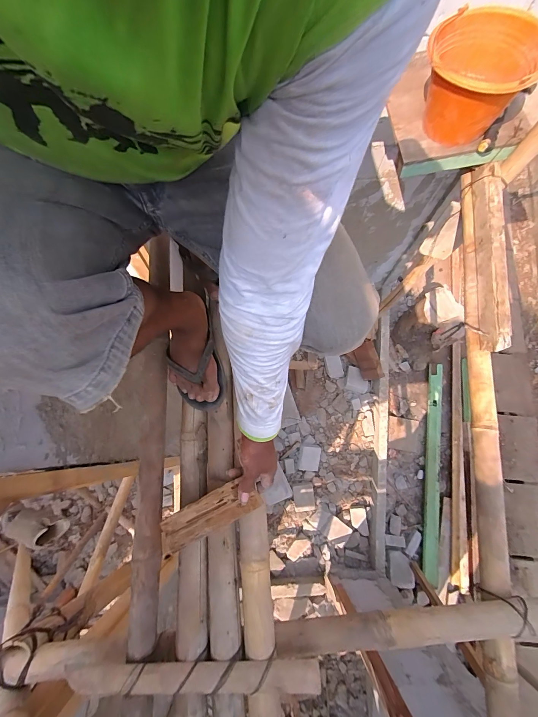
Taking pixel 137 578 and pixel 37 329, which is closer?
pixel 37 329

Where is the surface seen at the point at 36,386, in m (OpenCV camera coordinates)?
(-0.189, 0.022, 0.247)

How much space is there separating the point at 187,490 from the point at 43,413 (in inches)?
13.94

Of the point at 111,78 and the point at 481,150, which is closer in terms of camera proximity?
the point at 111,78

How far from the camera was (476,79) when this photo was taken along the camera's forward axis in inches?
27.83

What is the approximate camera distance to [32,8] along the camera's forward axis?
0.133 meters

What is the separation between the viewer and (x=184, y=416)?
0.644 meters

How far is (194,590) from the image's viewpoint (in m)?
0.545

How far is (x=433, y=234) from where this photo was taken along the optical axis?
3.742 ft

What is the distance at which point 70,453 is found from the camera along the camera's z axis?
0.732 meters

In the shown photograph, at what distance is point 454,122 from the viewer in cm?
76.5

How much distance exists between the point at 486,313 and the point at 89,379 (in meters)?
0.890

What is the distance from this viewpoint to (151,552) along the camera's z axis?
22.77 inches

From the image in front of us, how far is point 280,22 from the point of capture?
5.48 inches

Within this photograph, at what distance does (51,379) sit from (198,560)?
0.482 meters

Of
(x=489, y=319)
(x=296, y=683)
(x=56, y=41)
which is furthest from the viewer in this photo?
(x=489, y=319)

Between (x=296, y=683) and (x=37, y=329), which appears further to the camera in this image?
(x=296, y=683)

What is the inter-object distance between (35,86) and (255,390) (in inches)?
13.19

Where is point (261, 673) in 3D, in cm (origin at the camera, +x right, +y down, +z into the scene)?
(-1.2, 52.4, 50.4)

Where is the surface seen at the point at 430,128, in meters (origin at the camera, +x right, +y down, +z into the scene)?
(0.434, -0.619, 0.815)

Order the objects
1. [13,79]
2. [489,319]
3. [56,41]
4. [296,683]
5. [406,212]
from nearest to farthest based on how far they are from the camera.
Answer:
[56,41]
[13,79]
[296,683]
[489,319]
[406,212]

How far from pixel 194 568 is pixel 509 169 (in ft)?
4.170

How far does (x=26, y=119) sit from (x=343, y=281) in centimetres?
31.9
